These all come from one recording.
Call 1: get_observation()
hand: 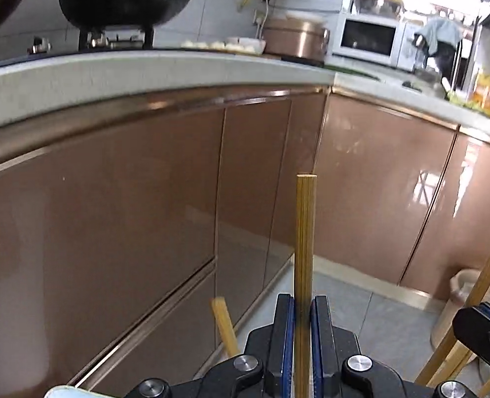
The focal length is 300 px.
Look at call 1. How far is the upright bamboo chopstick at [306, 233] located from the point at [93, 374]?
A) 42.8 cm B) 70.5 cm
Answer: A
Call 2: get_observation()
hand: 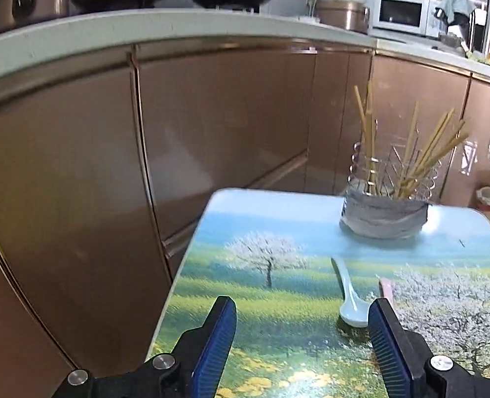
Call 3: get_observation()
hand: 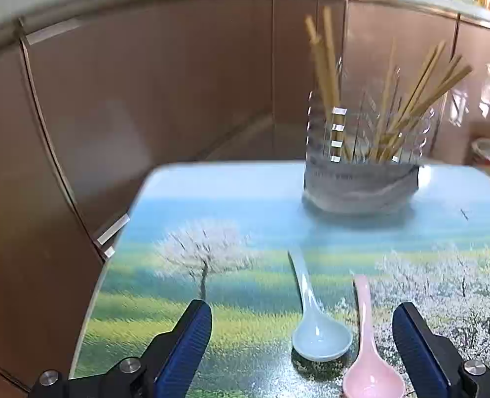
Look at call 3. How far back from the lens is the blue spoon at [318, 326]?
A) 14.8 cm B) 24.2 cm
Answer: B
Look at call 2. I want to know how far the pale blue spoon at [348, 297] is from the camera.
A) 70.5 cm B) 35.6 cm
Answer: B
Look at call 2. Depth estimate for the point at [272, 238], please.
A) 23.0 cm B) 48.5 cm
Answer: B
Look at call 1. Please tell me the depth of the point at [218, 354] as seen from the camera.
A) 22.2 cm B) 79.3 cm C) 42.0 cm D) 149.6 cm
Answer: B
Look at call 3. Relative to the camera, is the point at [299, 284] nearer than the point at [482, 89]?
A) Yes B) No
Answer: A
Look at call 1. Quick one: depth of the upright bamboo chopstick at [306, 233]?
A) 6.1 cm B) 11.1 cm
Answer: B
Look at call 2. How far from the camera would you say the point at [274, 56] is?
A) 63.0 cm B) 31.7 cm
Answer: A
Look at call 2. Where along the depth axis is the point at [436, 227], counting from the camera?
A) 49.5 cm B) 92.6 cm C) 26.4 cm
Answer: A
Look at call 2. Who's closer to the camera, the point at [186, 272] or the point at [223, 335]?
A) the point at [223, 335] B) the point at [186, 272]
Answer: A
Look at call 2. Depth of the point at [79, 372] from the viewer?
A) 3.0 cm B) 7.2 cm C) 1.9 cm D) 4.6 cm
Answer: B
